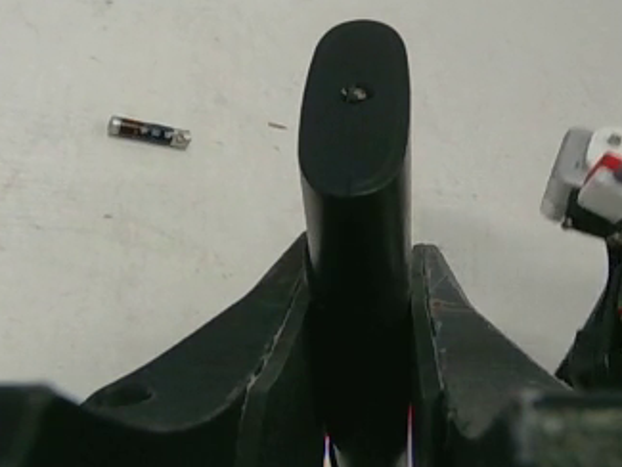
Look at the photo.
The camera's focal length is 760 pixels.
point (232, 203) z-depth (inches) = 16.7
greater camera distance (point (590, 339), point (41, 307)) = point (41, 307)
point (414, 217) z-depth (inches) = 18.8
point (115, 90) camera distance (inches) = 16.8
